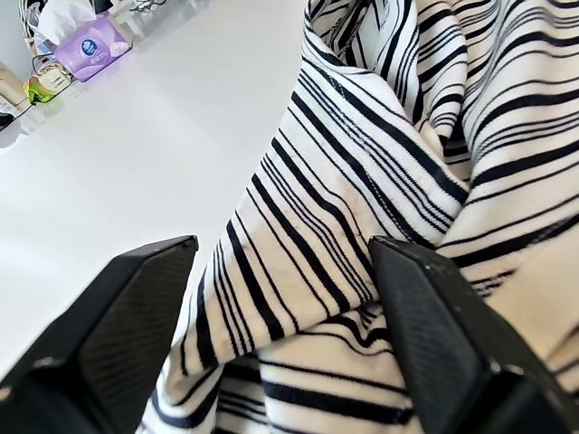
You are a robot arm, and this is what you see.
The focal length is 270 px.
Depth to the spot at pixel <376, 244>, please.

about 8.9 cm

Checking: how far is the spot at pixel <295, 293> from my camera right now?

about 8.9 cm

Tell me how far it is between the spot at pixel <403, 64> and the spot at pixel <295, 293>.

about 12.3 cm

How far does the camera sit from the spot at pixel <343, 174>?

about 11.2 cm

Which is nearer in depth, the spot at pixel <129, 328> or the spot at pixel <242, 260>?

the spot at pixel <129, 328>

